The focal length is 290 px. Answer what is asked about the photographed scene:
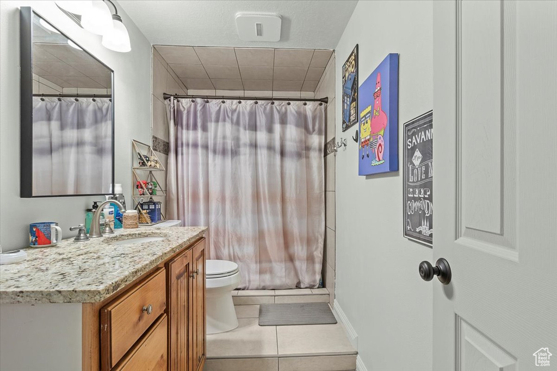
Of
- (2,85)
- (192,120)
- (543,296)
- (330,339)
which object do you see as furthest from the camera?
(192,120)

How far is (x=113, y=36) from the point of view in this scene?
59.2 inches

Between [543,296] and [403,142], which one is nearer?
[543,296]

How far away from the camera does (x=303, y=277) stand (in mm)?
2795

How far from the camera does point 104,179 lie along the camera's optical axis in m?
1.67

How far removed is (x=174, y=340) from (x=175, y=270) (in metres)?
0.27

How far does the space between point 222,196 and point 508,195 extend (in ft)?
7.96

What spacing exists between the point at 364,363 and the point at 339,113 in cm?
177

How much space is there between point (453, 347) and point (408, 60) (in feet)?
3.39

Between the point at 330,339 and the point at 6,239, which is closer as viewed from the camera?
the point at 6,239

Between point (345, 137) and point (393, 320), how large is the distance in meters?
1.31

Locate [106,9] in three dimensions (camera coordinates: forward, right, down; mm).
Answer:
(1396, -840, -860)

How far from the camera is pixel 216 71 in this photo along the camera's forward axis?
9.66 feet

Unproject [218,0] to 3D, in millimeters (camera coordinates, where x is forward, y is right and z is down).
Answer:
(1855, -386, -1202)

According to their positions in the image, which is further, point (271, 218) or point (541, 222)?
point (271, 218)

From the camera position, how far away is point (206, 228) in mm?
1714

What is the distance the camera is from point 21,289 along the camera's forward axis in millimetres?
620

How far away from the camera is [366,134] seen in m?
1.61

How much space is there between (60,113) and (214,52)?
1.58 m

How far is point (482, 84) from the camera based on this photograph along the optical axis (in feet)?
1.94

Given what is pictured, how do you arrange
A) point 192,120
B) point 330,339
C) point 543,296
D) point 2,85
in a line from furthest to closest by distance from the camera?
point 192,120, point 330,339, point 2,85, point 543,296

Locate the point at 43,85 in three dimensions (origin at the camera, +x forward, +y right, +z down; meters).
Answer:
(1.21, -0.99, -0.42)

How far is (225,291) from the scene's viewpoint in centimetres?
210
